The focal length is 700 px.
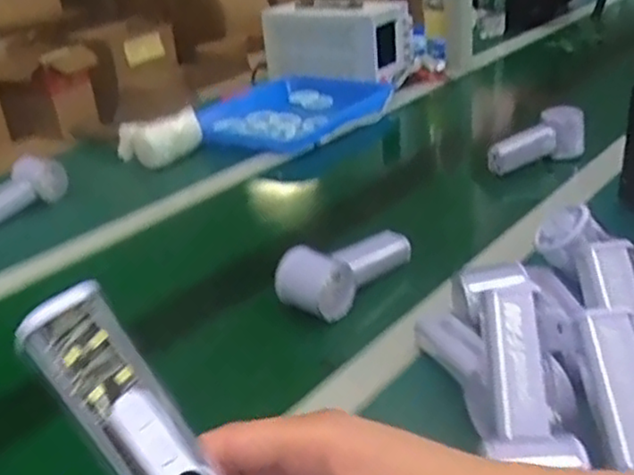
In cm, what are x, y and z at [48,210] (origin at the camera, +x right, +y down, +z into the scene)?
(-38.3, -3.9, 100.1)

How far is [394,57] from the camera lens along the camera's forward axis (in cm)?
135.1

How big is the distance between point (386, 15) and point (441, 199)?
456mm

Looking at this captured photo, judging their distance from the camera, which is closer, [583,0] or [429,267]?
[429,267]

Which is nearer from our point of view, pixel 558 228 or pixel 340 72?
pixel 558 228

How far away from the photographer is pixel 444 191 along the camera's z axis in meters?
1.582

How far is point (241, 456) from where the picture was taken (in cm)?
27.7

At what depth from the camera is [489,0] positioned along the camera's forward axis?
165.3 cm

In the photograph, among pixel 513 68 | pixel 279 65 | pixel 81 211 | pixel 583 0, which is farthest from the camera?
pixel 583 0

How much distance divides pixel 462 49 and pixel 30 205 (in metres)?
0.892

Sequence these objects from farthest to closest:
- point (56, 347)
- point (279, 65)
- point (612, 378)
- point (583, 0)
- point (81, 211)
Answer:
1. point (583, 0)
2. point (279, 65)
3. point (81, 211)
4. point (612, 378)
5. point (56, 347)

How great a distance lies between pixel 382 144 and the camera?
53.66 inches

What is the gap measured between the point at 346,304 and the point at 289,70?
2.824ft

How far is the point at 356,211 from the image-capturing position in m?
1.355

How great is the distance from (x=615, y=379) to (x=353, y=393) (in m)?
0.316

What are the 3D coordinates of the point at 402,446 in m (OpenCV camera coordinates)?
(0.032, 0.080, 0.269)

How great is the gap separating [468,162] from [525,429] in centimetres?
127.1

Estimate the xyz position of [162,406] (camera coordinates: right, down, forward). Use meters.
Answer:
(-0.056, 0.061, 0.255)

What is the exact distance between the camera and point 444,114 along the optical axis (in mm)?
1503

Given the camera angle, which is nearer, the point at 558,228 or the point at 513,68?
the point at 558,228

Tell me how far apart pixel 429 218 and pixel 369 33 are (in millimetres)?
452

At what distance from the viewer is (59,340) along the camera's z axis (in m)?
0.253

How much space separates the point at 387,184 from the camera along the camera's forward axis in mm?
1431
